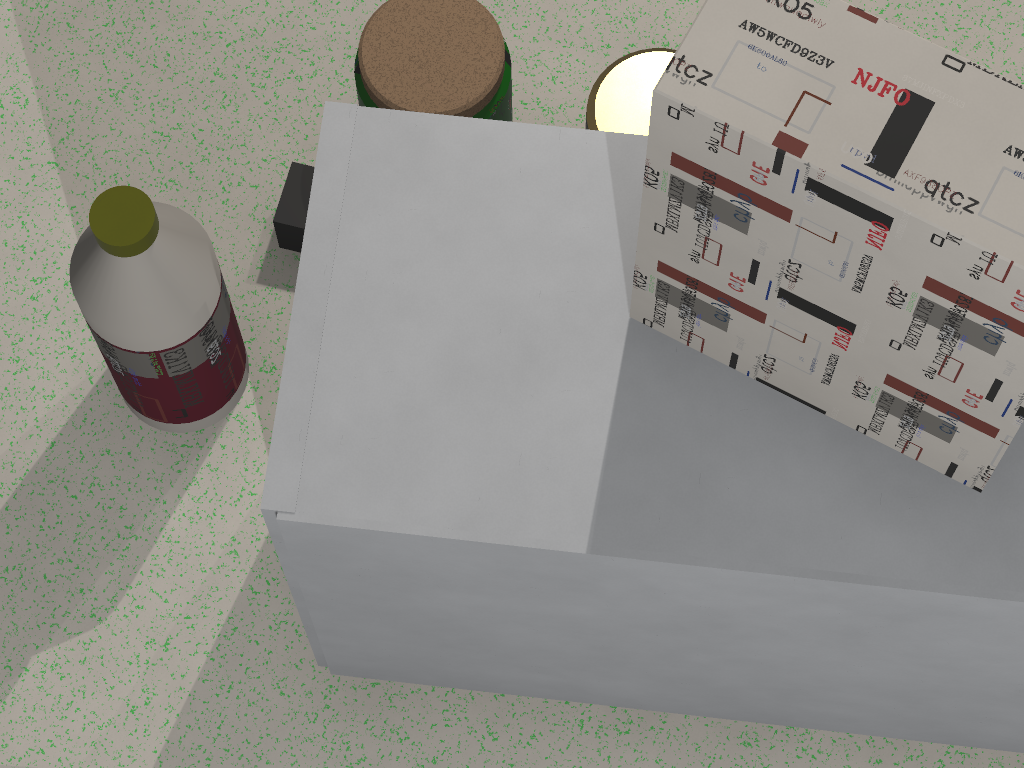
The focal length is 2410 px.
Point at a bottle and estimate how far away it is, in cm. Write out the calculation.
Location: (159, 311)
Endpoints: (94, 337), (222, 278)
Size in the image = √((222 − 94)² + (337 − 278)²) = 141 px
Physical size ≈ 6.8 cm
Distance from the camera = focal length × physical size ÷ size in the image = 2410 × 6.8 ÷ 141 = 116.2 cm
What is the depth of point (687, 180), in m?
0.850
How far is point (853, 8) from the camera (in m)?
0.810
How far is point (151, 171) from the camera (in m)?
1.324
